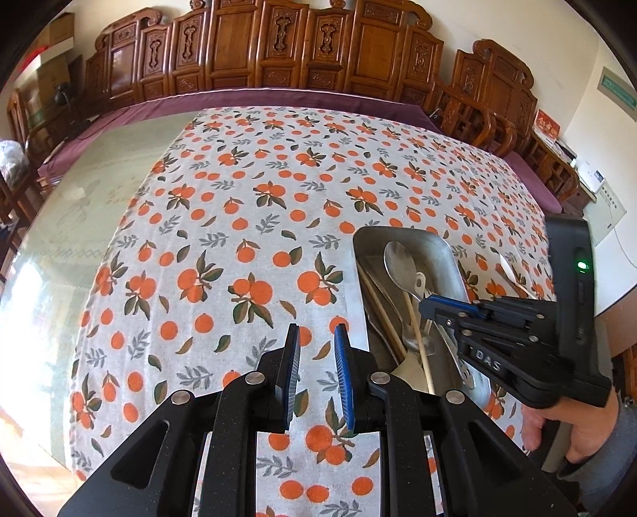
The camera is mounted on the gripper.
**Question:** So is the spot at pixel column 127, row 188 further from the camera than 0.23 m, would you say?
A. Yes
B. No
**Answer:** A

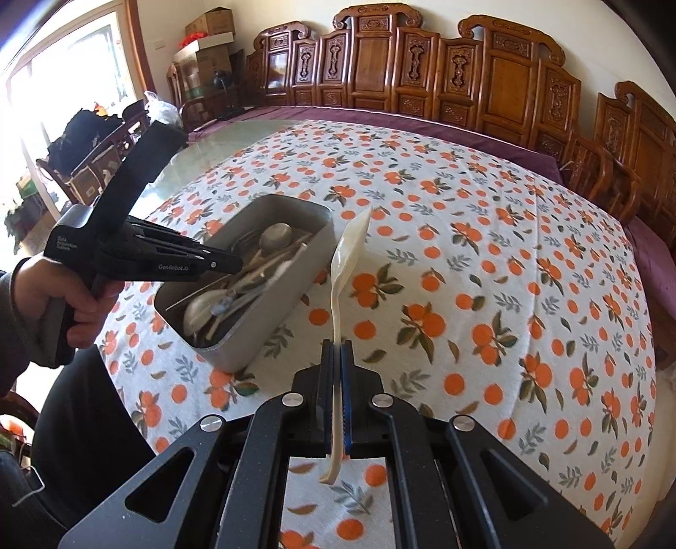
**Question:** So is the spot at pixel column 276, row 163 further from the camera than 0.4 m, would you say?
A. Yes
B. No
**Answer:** A

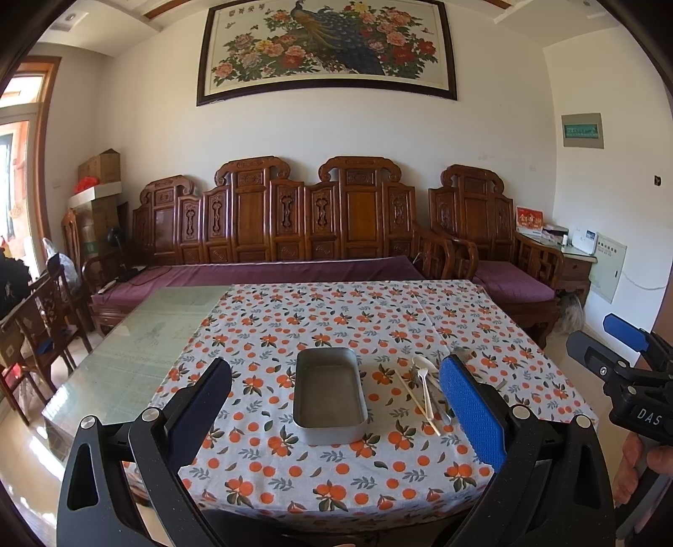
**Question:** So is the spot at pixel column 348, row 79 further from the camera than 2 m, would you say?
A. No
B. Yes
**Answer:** A

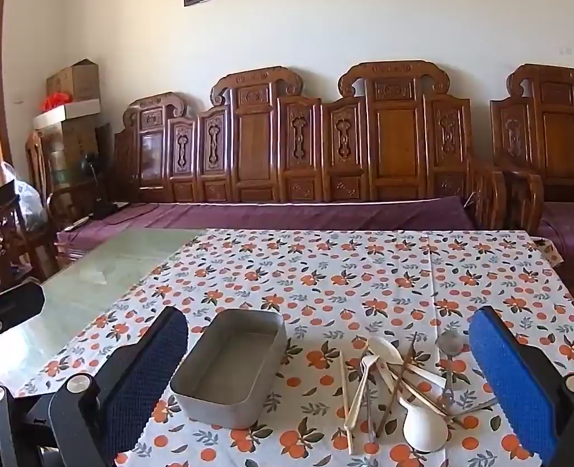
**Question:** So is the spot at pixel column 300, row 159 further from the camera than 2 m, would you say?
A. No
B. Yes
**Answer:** A

